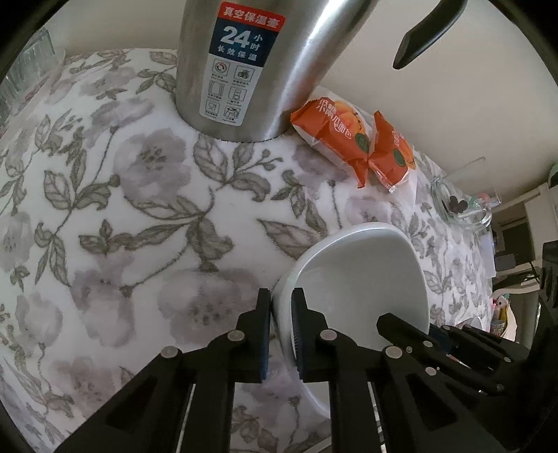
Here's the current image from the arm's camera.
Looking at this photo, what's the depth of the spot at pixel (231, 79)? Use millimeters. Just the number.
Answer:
106
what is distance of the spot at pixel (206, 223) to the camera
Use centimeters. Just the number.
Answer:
14.4
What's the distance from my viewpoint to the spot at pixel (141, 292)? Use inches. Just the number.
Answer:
4.6
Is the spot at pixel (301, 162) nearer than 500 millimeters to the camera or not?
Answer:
yes
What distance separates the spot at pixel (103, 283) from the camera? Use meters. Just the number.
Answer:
0.107
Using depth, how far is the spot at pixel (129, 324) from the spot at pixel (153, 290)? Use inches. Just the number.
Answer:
1.2
